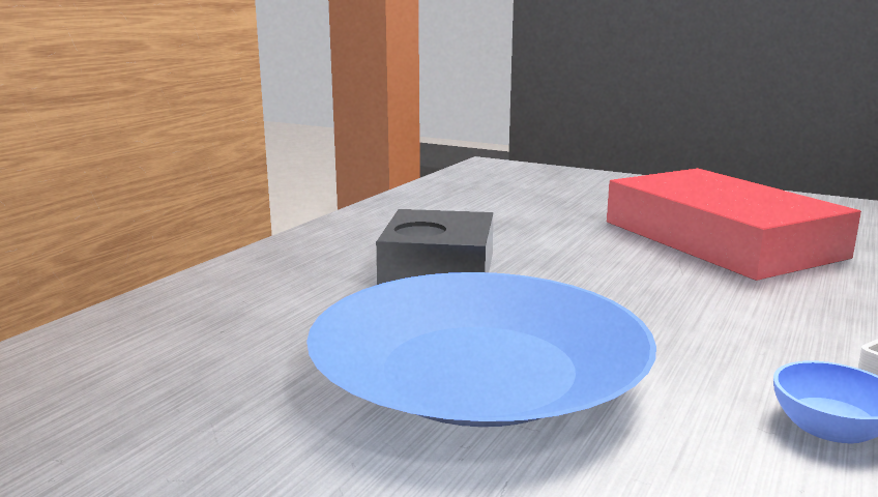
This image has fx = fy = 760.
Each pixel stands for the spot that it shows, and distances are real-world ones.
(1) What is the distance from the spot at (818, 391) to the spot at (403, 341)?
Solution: 214 millimeters.
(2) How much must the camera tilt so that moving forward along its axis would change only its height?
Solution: 72 degrees.
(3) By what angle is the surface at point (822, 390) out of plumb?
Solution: 38 degrees.
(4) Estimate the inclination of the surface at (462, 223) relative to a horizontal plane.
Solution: 0 degrees.
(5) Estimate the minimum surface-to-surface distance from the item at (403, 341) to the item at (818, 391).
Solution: 54 millimeters.
